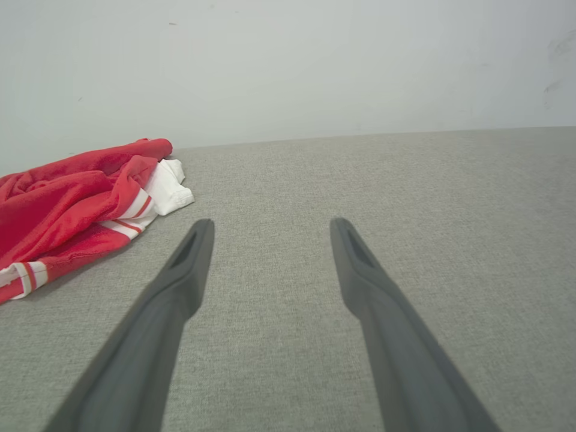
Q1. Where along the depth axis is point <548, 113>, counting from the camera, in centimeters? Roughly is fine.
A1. Roughly 71 cm.

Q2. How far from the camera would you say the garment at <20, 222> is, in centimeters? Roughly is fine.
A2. Roughly 23 cm.

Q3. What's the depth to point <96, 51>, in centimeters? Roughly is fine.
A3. Roughly 51 cm.

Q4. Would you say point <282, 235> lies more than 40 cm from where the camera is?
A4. No.

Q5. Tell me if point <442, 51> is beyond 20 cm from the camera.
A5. Yes.

